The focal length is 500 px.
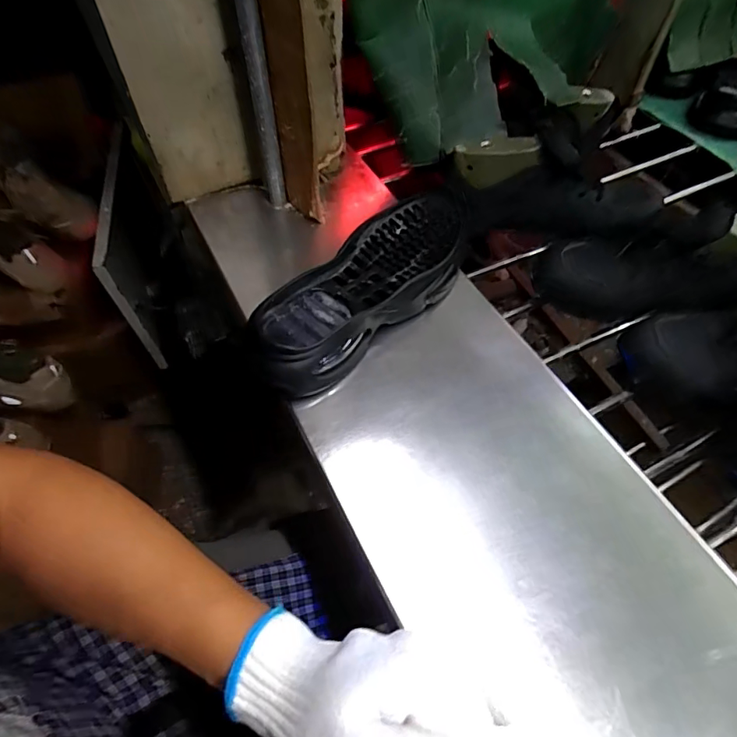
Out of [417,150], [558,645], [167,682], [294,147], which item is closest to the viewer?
[558,645]

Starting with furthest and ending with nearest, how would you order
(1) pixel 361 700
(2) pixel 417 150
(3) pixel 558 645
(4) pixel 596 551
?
1. (2) pixel 417 150
2. (4) pixel 596 551
3. (3) pixel 558 645
4. (1) pixel 361 700

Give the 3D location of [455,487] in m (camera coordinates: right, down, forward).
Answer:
(0.072, 0.096, 0.411)

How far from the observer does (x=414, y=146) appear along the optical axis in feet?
2.006

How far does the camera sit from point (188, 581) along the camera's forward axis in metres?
0.326

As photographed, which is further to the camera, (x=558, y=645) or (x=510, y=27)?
(x=510, y=27)

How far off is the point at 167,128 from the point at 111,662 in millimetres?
514

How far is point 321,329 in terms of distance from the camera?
468 mm

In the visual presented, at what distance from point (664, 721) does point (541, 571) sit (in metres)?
0.109

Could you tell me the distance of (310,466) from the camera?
116.7 cm

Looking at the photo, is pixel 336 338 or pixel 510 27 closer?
pixel 336 338

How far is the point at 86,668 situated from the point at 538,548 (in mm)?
376

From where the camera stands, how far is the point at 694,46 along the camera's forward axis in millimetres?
766

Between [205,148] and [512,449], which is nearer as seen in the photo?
[512,449]

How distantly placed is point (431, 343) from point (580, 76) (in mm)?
507

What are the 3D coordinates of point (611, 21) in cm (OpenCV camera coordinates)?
(33.2, -47.5, 65.0)

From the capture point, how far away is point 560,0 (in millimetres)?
610

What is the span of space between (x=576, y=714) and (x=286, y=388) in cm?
31.2

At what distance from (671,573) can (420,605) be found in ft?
0.621

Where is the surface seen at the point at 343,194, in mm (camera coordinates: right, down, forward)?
(-31, -220, 615)

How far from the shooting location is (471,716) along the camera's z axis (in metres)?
0.325

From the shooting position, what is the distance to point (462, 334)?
0.509 m

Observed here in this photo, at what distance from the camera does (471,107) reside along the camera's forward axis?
0.613m
